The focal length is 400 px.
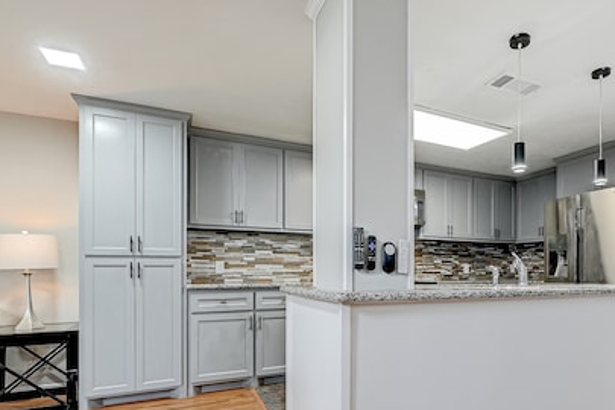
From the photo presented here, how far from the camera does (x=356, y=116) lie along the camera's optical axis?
162cm

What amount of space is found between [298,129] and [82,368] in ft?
8.55

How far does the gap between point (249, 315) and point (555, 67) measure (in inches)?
121

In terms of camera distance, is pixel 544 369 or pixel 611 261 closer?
pixel 544 369

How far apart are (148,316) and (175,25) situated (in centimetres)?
220

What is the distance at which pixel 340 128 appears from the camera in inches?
65.9

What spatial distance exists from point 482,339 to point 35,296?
12.2 ft

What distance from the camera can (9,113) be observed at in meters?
3.89

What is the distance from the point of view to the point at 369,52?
1667 mm

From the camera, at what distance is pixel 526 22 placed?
1982 millimetres

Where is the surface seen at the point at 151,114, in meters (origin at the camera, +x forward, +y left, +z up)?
(3.58, 1.22, 0.71)

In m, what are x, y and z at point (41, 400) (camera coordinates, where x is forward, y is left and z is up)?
(3.45, 2.07, -1.58)

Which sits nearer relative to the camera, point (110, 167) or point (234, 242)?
point (110, 167)

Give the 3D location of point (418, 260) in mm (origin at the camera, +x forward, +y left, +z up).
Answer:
(5012, -1497, -741)

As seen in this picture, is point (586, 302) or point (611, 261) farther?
point (611, 261)

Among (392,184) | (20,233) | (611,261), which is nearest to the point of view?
(392,184)

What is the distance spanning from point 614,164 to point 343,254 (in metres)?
3.57

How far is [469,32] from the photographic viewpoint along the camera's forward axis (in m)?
2.12

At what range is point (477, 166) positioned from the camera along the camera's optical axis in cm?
477

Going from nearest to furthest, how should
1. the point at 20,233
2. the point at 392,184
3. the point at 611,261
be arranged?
the point at 392,184, the point at 611,261, the point at 20,233

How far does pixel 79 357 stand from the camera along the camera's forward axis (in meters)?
3.21

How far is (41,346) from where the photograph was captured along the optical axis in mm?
3638

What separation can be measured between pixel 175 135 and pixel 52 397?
220 centimetres
